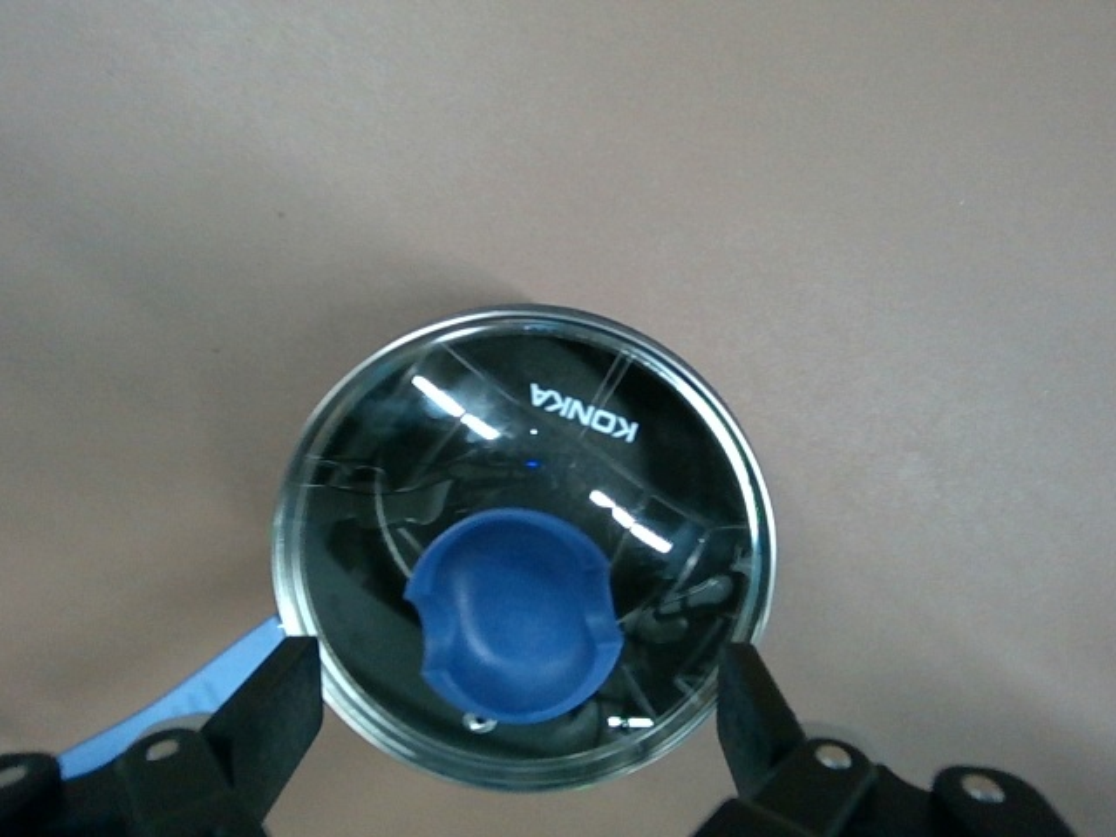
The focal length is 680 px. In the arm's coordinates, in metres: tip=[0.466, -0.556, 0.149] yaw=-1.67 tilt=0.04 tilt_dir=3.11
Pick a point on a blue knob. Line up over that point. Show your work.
Blue knob: at (518, 611)
Where the gripper would land: (525, 642)
Offset right in the image ≈ -0.002 m
Offset up in the image ≈ 0.008 m
Image right, in the arm's axes = (cos(yaw), sin(yaw)) = (cos(-1.67), sin(-1.67)) = (-0.099, -0.995)
Image up, in the arm's axes = (-sin(yaw), cos(yaw)) = (0.995, -0.099)
Move = offset right × image right + offset up × image up = -0.002 × (-0.099, -0.995) + 0.008 × (0.995, -0.099) = (0.008, 0.001) m
Goal = tip + move = (0.466, -0.556) + (0.008, 0.001) = (0.474, -0.555) m
Distance to move = √(0.008² + 0.001²) = 0.008 m
Lined up before moving (within 0.02 m)? 0.008 < 0.02, so yes
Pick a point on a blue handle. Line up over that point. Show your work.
Blue handle: at (175, 708)
Where the gripper would land: (525, 642)
Offset right in the image ≈ -0.127 m
Offset up in the image ≈ -0.045 m
Image right, in the arm's axes = (cos(yaw), sin(yaw)) = (cos(-1.67), sin(-1.67)) = (-0.099, -0.995)
Image up, in the arm's axes = (-sin(yaw), cos(yaw)) = (0.995, -0.099)
Move = offset right × image right + offset up × image up = -0.127 × (-0.099, -0.995) + (-0.045) × (0.995, -0.099) = (-0.032, 0.131) m
Goal = tip + move = (0.466, -0.556) + (-0.032, 0.131) = (0.434, -0.425) m
Distance to move = √((-0.032)² + 0.131²) = 0.135 m
Lined up before moving (within 0.02 m)? 0.135 ≥ 0.02, so no
